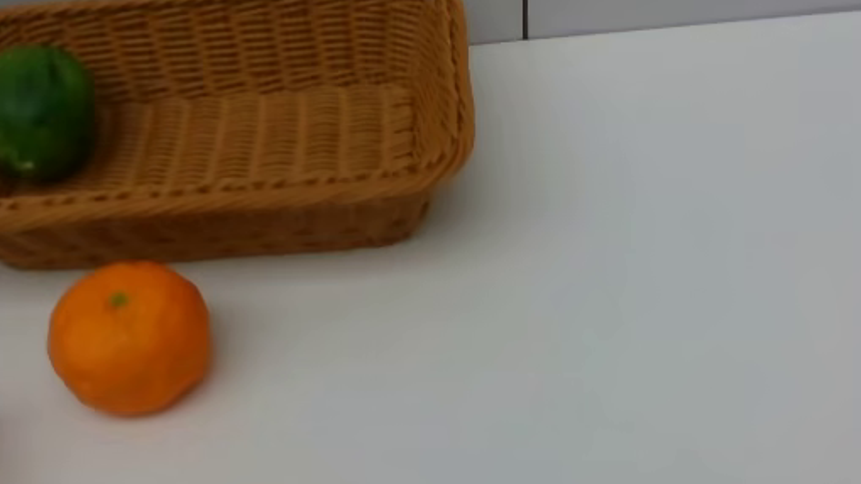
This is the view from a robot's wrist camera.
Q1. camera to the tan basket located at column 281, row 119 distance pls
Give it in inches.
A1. 24.1

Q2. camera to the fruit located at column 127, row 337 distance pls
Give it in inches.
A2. 17.9

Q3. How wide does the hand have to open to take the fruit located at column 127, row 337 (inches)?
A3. 2.8

